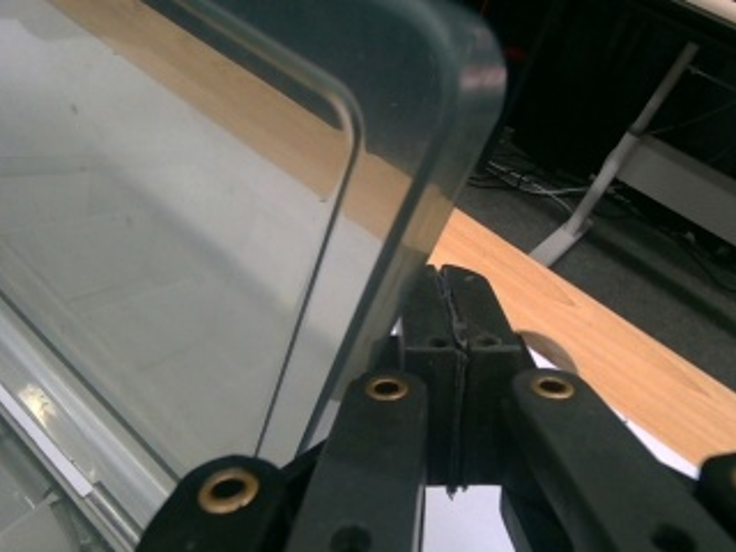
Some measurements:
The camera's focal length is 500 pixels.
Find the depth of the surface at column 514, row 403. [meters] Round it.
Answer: 0.07
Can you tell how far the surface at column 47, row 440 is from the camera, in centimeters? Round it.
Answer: 13
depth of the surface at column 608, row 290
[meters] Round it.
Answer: 1.46
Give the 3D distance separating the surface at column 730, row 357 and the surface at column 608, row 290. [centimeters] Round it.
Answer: 38
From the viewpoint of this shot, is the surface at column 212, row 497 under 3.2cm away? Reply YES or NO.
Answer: NO.
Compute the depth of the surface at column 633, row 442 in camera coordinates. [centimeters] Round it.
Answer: 6
